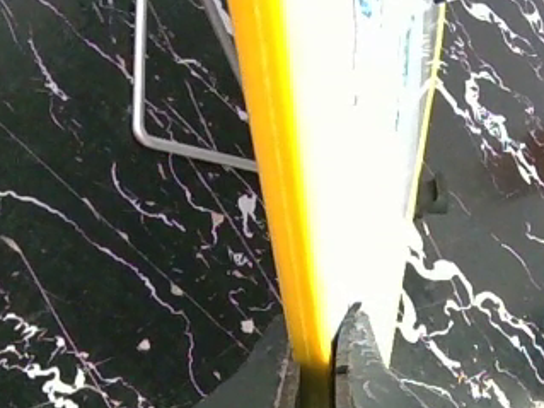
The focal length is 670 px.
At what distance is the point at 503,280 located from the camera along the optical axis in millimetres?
406

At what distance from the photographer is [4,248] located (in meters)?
0.242

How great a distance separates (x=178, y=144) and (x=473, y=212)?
0.202 metres

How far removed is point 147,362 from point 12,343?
1.97 inches

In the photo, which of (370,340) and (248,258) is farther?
(248,258)

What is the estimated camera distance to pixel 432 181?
1.288 ft

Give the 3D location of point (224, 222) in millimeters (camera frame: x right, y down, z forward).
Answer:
(-21, 9, 300)

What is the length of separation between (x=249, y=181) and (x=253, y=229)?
2.4 centimetres

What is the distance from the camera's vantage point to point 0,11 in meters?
0.272

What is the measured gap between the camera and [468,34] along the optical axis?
47.0 cm

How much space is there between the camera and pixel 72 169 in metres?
0.267

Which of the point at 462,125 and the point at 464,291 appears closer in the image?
the point at 464,291

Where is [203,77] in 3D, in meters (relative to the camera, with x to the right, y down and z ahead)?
(-0.031, -0.059, 0.319)

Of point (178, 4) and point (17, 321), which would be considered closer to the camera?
point (17, 321)

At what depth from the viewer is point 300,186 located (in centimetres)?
9.5

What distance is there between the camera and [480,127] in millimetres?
443

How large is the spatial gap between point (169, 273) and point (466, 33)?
0.994 ft

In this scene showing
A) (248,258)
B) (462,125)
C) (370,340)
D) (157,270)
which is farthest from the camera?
(462,125)

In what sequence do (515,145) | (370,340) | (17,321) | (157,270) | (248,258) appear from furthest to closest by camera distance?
(515,145) > (248,258) > (157,270) > (17,321) > (370,340)

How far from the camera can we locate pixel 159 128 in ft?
0.971

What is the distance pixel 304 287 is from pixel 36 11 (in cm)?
22.4

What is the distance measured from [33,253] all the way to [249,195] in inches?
4.07

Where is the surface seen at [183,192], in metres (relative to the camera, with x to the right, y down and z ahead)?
(-0.038, -0.005, 0.292)
